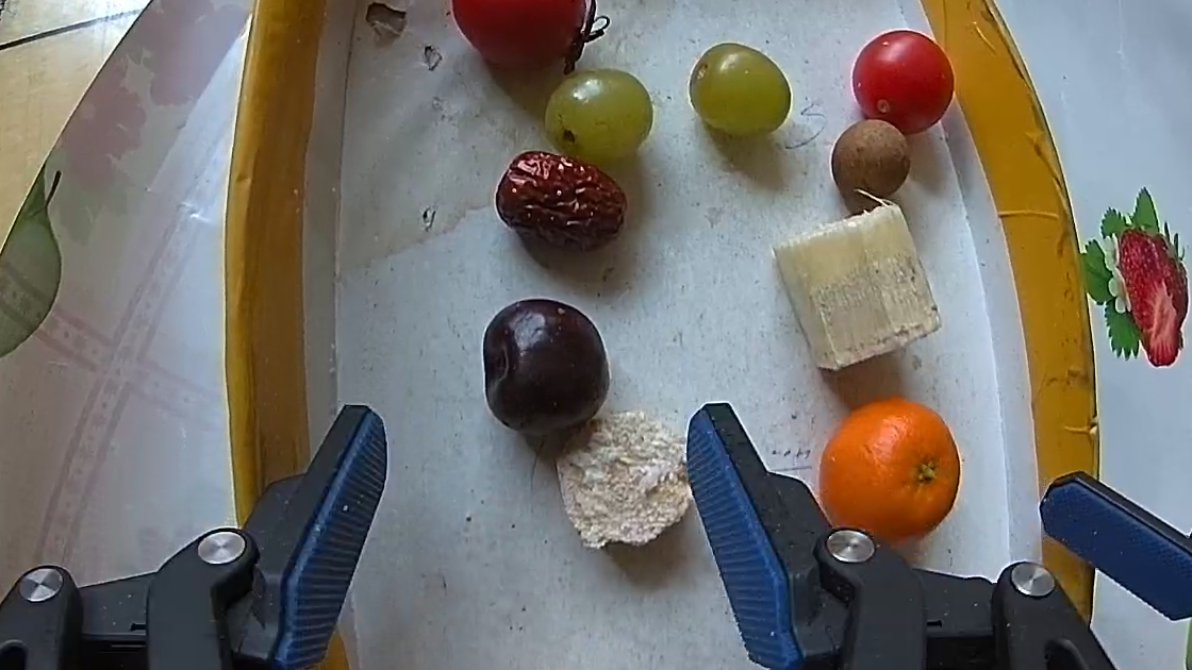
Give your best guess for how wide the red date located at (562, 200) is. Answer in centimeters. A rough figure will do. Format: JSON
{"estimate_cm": 2}

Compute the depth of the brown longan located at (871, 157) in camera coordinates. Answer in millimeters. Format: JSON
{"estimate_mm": 152}

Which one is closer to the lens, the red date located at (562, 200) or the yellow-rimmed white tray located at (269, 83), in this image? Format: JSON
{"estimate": "yellow-rimmed white tray"}

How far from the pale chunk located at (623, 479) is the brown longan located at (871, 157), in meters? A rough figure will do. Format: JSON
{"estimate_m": 0.10}

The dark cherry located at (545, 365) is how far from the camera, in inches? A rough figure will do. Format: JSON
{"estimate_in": 5}

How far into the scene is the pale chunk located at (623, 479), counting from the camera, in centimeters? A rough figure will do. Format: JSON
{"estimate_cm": 13}

